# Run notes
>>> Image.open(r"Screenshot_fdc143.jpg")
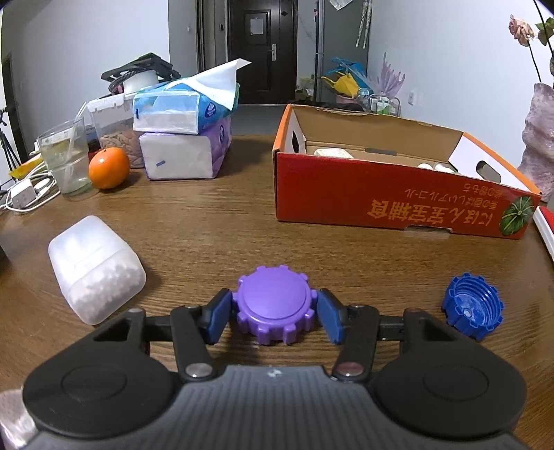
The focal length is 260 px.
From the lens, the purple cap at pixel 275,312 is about five inches away.
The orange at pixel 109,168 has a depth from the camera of eleven inches.
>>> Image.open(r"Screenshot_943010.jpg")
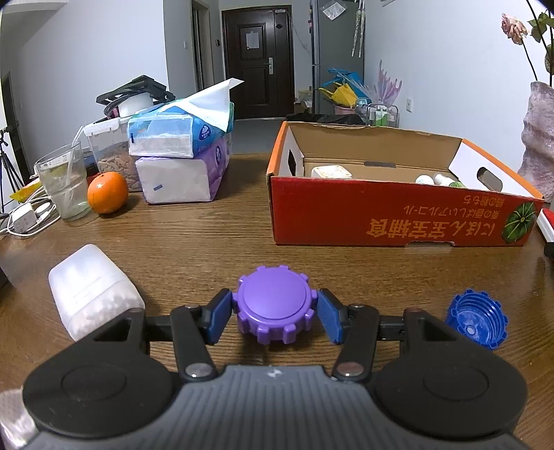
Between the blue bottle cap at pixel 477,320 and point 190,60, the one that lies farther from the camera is point 190,60.
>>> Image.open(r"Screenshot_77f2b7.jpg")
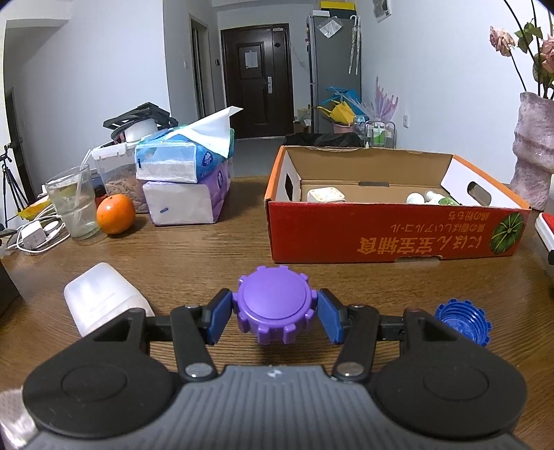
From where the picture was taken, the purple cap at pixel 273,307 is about five inches away.
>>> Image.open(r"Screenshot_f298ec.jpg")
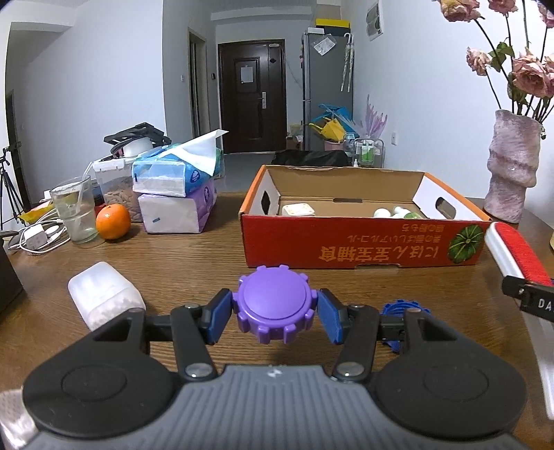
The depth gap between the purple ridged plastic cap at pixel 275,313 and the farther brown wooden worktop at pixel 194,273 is seven inches.
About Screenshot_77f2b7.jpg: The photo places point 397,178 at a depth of seventeen inches.
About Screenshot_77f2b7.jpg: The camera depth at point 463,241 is nine inches.
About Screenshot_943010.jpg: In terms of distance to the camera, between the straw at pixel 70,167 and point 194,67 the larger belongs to point 194,67.
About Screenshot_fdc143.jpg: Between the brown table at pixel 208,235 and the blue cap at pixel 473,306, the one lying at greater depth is the brown table.
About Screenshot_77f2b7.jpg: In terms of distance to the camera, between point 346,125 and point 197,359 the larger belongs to point 346,125.
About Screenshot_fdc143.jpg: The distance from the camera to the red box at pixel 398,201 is nine inches.
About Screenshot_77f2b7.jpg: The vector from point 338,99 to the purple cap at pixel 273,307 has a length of one hundred four inches.
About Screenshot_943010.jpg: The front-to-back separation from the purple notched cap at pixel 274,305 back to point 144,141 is six inches.
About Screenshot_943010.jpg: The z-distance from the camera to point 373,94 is eighty-three inches.
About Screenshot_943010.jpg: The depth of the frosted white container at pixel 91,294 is six inches.
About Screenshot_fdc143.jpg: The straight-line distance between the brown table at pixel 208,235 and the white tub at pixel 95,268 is four inches.
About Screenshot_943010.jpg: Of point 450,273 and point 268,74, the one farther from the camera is point 268,74.
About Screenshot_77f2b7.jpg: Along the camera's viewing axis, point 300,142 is fifty-five inches out.
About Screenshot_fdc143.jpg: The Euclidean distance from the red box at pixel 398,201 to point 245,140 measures twelve inches.
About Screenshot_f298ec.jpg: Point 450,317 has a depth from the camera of nine inches.
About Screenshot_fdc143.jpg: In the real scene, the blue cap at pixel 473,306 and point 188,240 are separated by ten inches, point to point.
